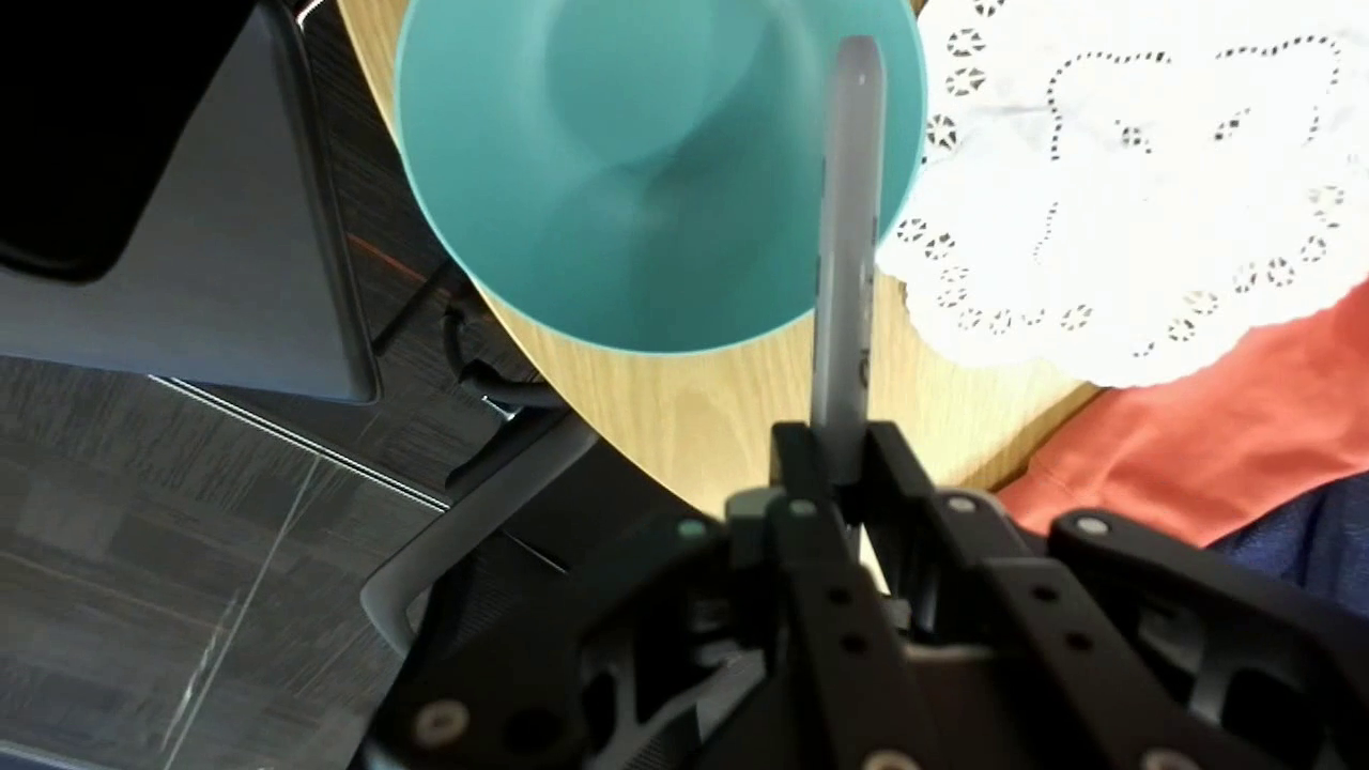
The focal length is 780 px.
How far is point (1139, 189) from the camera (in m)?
0.329
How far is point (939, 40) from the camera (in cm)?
29.2
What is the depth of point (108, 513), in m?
1.480
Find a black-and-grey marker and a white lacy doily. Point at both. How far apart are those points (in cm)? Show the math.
Black-and-grey marker: pixel (850, 235), depth: about 14.8 cm
White lacy doily: pixel (1155, 246), depth: about 34.6 cm
Gap in the image plane: about 17.7 cm
Depth gap = 34.6 - 14.8 = 19.8 cm
Distance = sqrt(gap in the image plane^2 + depth gap^2) = sqrt(17.7^2 + 19.8^2) = 26.6 cm
